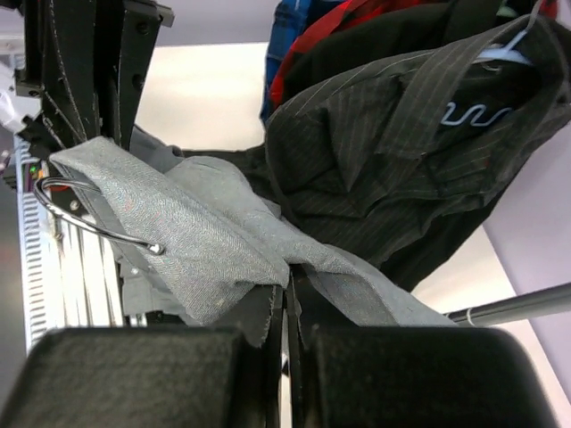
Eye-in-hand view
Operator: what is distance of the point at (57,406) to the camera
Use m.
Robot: 0.030 meters
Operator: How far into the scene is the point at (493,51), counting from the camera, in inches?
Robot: 12.7 inches
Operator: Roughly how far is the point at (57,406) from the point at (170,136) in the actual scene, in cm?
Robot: 69.2 centimeters
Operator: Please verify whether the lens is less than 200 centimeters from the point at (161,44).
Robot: yes
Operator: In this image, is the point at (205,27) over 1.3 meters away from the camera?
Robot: no
